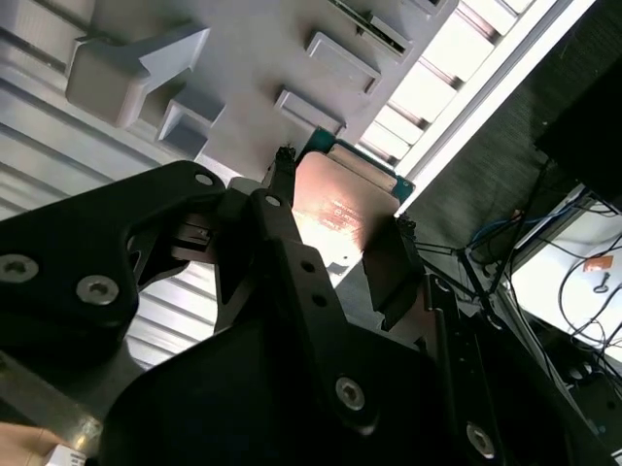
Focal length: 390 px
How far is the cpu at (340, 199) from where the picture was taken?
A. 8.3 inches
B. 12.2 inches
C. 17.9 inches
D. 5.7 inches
D
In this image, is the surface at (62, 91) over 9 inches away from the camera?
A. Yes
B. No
A
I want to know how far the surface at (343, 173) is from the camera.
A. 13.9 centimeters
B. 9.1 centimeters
A
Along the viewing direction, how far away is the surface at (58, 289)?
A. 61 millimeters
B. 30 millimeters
A
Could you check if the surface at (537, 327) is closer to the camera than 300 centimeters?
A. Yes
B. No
A
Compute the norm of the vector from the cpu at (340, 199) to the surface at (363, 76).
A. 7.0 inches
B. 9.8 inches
A
